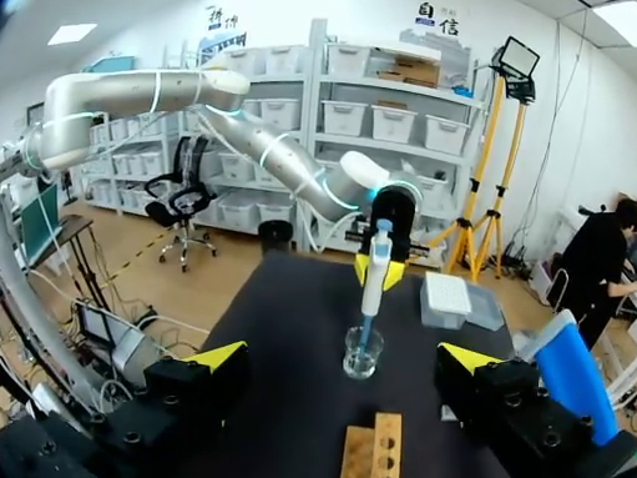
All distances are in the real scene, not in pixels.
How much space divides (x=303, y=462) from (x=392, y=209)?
0.408 meters

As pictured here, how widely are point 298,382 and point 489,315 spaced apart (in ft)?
1.554

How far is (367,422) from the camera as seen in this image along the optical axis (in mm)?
349

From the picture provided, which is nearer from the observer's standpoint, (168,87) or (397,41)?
(168,87)

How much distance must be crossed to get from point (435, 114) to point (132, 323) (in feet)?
8.776

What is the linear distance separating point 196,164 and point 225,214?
546mm

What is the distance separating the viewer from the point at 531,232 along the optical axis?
78.00 inches

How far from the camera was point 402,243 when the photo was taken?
0.368 metres

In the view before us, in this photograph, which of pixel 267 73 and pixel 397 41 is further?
pixel 267 73

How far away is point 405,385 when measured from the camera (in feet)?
1.344

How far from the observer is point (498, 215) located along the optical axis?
1.641 meters

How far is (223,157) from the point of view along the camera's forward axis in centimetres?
194.3

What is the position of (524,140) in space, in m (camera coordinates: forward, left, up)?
(1.651, -1.751, 0.902)

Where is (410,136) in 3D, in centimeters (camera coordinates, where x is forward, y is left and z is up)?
(170.4, -64.3, 74.3)

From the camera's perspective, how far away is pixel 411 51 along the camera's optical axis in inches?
52.40

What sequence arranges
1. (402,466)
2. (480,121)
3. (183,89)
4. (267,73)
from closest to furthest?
(402,466), (183,89), (480,121), (267,73)

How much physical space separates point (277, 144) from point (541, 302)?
7.969 ft

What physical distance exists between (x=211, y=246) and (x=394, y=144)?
159.5cm

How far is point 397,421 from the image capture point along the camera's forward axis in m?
0.279

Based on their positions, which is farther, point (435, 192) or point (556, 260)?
point (435, 192)

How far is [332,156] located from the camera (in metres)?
1.897

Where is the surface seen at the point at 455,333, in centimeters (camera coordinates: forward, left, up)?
(51.4, -31.1, -21.6)

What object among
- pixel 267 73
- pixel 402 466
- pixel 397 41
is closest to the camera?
pixel 402 466
